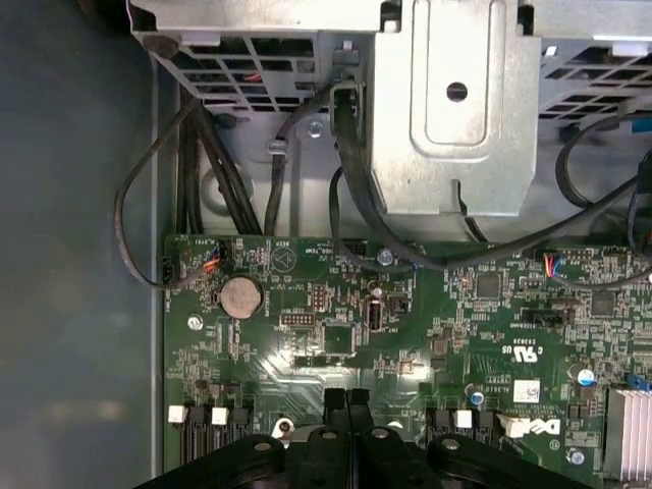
In this picture, how far from the camera is point (544, 349)? Use centimetres. Close to 20.2 centimeters.
the depth at point (280, 52)? Use centimetres. Its depth is about 13.5 centimeters.
Compared with point (26, 223), is point (373, 288) closer to the camera? no
Seen from the camera, which is farther off, point (350, 346) or point (41, 143)? Point (350, 346) sits farther back.
Guess how far point (29, 83) is from the lens. Use centimetres. Somewhere near 11.1 centimeters.
